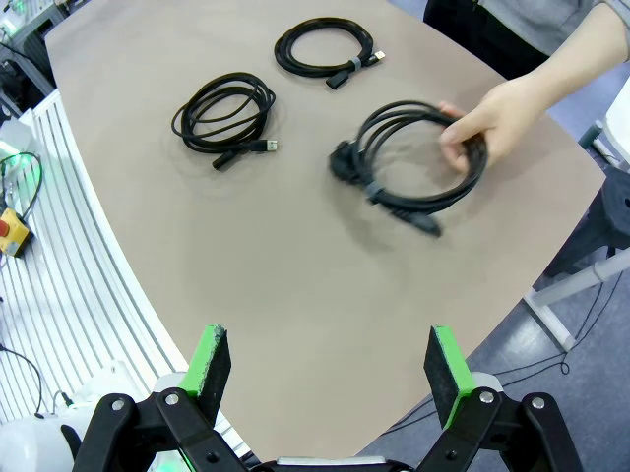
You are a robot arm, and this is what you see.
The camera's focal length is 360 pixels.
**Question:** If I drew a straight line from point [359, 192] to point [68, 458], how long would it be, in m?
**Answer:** 0.47m.

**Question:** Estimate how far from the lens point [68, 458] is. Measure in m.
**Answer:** 0.28m.

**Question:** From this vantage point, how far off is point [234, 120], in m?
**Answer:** 0.47m.

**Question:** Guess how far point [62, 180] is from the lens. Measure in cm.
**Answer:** 65cm.

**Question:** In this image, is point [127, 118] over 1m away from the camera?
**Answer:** No.

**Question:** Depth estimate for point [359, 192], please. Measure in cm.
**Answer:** 41cm.

